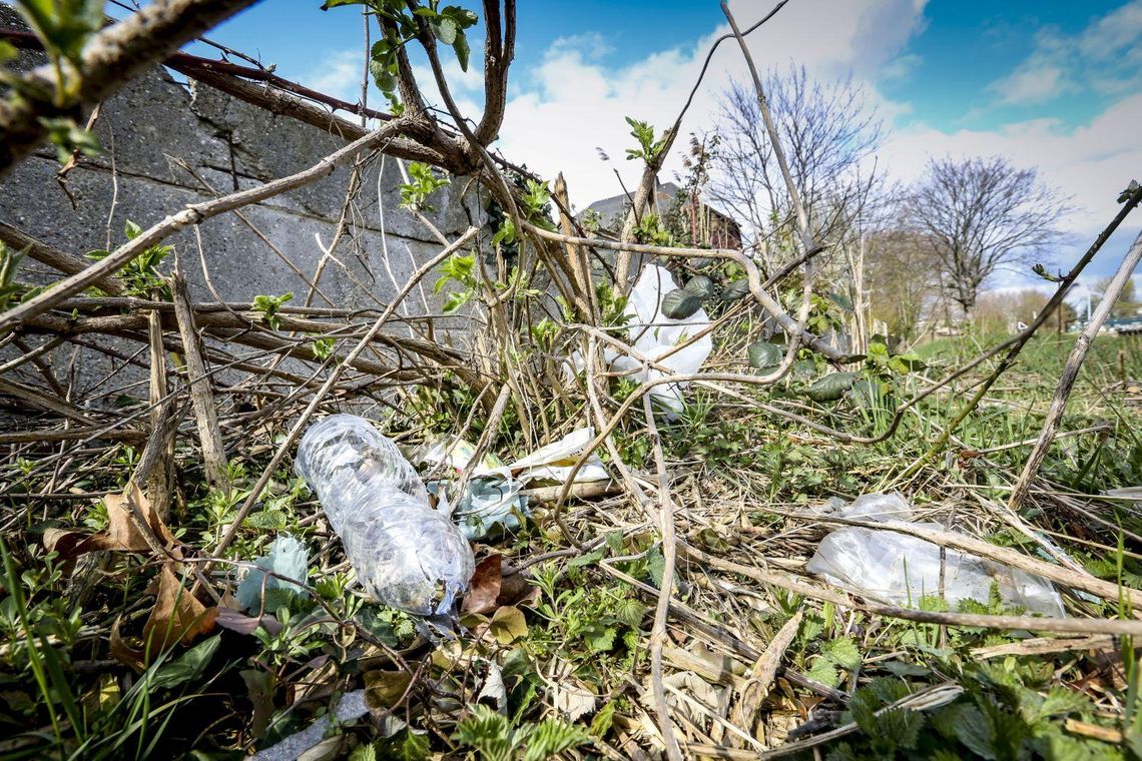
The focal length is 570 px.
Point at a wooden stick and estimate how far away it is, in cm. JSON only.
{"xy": [201, 388], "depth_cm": 60.8}
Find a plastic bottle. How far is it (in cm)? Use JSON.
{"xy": [385, 517], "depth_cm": 56.0}
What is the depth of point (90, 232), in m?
0.839
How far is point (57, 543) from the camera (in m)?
0.507
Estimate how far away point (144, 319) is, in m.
0.584
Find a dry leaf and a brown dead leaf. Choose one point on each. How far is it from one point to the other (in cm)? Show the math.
Dry leaf: pixel (764, 674), depth ~ 44.6 cm
Brown dead leaf: pixel (116, 529), depth ~ 49.9 cm
Gap in the image plane ~ 55.5 cm
Depth gap = 49.9 - 44.6 = 5.3 cm
Straight-line distance = sqrt(gap in the image plane**2 + depth gap**2) = sqrt(55.5**2 + 5.3**2) = 55.8 cm
